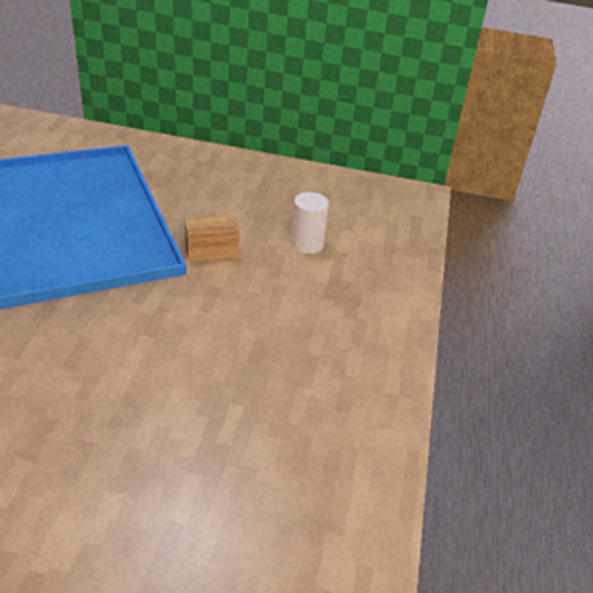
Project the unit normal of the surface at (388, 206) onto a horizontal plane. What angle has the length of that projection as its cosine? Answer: 90°
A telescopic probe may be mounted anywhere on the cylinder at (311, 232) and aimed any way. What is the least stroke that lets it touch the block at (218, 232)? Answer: 7 cm
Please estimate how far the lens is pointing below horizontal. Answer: 40°
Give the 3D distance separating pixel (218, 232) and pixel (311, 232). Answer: 11 cm
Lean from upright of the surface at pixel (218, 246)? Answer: 0°
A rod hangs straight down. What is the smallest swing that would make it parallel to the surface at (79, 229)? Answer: 90°
